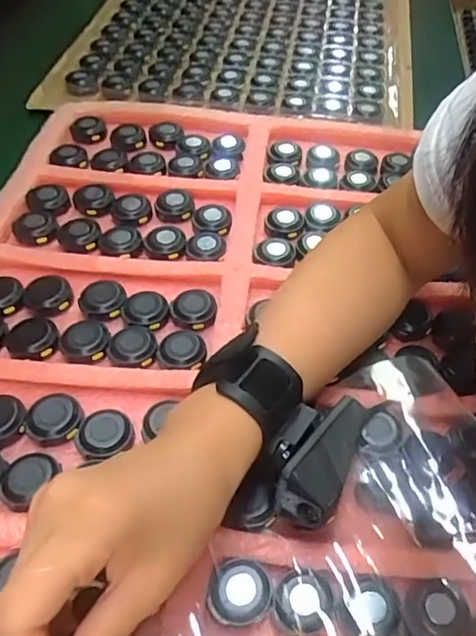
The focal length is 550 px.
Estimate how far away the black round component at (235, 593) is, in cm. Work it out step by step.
Endpoints: (238, 559), (238, 627)
Real size ≈ 3.2 cm
Apparent size = 627 − 559 = 68 px
Depth = focal length × real size / apparent size = 550 × 3.2 / 68 = 25.9 cm
